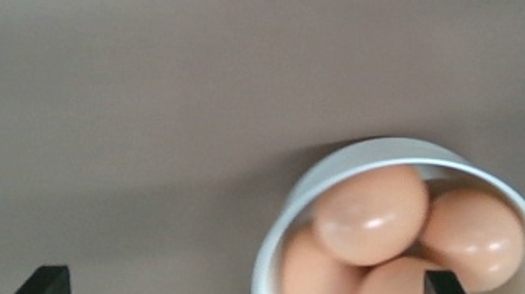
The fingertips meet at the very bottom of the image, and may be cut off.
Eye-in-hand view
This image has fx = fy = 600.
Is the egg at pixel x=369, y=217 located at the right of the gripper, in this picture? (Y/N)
Y
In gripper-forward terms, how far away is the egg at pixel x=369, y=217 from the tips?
7.1 cm
